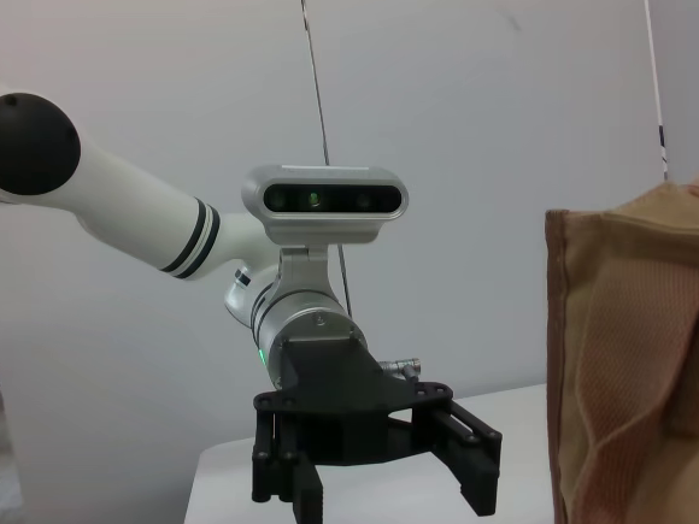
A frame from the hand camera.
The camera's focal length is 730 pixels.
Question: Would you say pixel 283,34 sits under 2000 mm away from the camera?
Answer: Yep.

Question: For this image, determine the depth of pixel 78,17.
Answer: 799 mm.

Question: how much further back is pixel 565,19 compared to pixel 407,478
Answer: 228 mm.

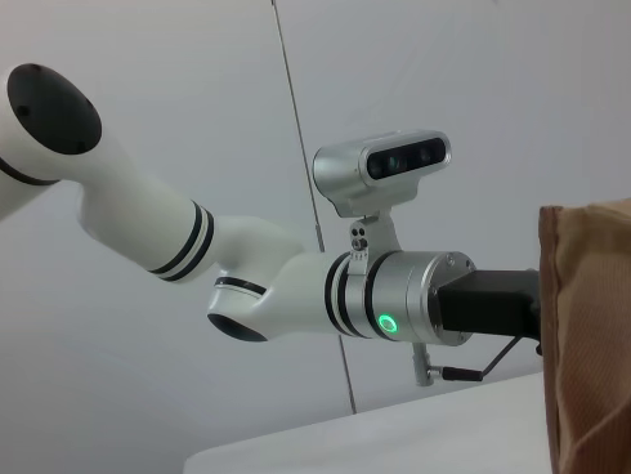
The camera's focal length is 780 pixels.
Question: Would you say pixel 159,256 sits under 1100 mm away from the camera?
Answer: Yep.

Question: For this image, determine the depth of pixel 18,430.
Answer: 839 mm.

